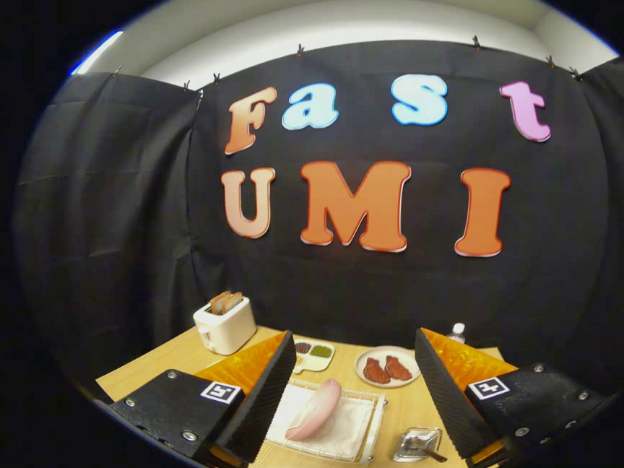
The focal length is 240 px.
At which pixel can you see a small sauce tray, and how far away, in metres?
(314, 354), 0.651 metres

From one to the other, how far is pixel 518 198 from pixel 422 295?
18.11 inches

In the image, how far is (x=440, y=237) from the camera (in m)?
0.607

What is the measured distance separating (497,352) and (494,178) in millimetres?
649

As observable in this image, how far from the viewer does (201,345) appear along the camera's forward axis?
67.7 centimetres

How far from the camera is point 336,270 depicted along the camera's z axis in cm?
77.4

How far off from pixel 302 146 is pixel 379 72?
41.4 centimetres

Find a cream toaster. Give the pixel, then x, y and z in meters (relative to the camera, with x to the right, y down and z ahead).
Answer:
(224, 326), at (-0.273, 0.308, 0.626)

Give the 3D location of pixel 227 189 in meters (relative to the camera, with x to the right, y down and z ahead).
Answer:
(-0.361, -0.212, 0.945)

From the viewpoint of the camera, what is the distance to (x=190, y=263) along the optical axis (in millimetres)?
1092

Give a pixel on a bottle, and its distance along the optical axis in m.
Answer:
(456, 332), 0.466 m

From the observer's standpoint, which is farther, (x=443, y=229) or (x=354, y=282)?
(x=354, y=282)

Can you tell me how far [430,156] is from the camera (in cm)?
58.5

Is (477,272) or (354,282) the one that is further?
(354,282)

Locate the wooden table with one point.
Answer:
(157, 358)

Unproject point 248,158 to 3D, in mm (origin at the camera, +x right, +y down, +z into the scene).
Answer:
(-261, -340, 880)

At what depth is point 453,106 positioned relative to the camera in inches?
20.61

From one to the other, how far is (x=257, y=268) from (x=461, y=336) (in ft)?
2.529

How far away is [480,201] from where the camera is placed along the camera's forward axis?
537 millimetres

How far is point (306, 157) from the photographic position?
2.505ft
